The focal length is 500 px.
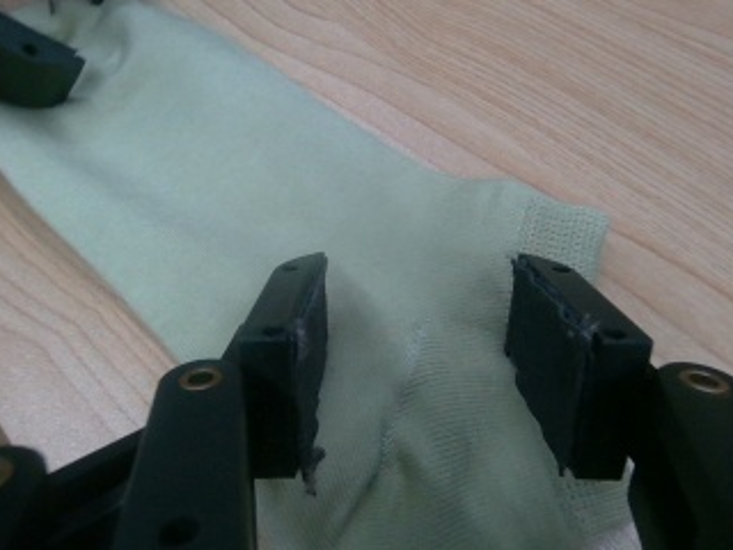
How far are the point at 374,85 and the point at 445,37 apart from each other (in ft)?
0.100

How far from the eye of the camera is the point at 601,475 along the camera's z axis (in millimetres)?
74

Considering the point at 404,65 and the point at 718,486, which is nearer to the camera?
the point at 718,486

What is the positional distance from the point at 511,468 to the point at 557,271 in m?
0.035

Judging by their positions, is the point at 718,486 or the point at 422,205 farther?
the point at 422,205

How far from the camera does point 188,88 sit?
0.138m

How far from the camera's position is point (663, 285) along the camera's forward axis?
11.8 cm

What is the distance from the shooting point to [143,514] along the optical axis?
0.047 metres

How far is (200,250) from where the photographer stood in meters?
0.108

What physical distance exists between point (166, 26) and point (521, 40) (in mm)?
108

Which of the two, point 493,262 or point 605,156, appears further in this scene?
point 605,156

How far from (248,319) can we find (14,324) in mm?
73

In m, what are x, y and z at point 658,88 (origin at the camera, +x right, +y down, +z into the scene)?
(0.086, -0.055, 0.145)

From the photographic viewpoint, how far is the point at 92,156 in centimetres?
13.2

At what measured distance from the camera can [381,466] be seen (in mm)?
85

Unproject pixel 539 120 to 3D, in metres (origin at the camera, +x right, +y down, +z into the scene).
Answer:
(0.049, -0.044, 0.140)

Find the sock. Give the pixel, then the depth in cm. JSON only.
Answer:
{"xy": [230, 161], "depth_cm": 13.0}

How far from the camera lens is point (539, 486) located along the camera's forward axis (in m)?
0.081
